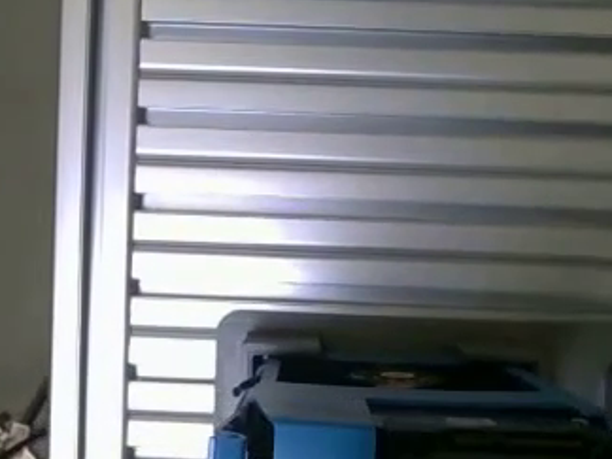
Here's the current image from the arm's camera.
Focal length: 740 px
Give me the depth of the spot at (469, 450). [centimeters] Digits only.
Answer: 19.0
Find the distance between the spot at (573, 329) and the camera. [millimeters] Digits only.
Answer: 340
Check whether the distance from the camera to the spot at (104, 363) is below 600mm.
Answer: Yes
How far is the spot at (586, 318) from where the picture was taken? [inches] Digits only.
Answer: 13.5
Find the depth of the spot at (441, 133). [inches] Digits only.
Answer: 13.7
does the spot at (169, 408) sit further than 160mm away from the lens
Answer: Yes
